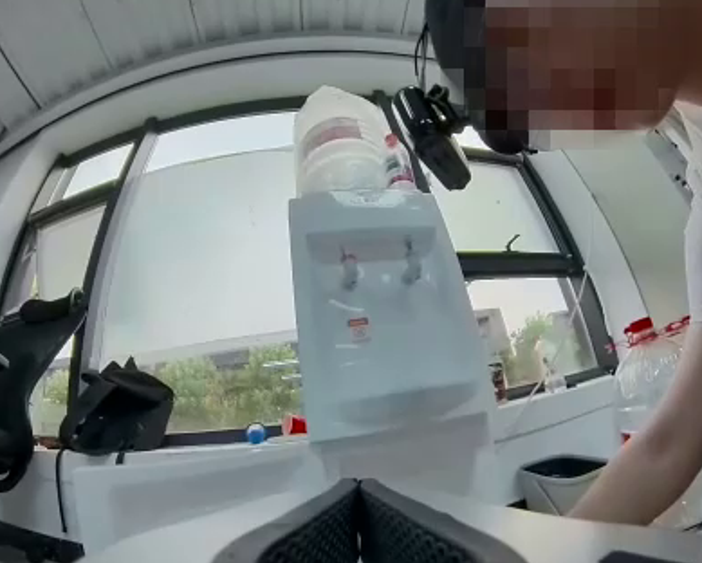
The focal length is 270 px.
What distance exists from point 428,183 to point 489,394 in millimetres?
1362

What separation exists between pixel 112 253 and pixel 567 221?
100.69 inches

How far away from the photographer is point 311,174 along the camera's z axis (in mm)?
657

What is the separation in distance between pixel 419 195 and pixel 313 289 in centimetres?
29.2

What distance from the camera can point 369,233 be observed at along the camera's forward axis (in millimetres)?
492

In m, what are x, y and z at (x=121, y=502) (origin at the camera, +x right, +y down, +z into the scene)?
(-0.222, 0.193, 0.154)

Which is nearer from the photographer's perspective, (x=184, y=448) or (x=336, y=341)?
(x=336, y=341)

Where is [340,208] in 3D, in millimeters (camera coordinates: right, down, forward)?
(-20, -136, 513)

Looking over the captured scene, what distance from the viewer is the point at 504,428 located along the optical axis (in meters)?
0.632

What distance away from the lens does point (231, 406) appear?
91.3 centimetres

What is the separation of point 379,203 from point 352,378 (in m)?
0.330

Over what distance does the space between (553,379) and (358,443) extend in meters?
0.849

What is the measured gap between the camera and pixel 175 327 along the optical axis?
1056mm

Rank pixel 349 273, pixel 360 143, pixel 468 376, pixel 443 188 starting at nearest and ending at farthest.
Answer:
pixel 468 376
pixel 349 273
pixel 360 143
pixel 443 188

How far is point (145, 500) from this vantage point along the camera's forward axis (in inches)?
6.68

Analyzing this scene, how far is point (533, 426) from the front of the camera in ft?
2.093

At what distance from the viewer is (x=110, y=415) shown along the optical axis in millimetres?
636

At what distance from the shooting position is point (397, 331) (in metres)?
0.433

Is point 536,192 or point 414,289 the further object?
point 536,192

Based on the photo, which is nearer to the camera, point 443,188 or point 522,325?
point 522,325

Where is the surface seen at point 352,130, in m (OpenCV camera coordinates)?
(0.004, -0.397, 0.703)

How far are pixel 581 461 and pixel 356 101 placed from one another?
1.188 metres

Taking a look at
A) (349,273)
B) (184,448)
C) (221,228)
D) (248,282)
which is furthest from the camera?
(221,228)
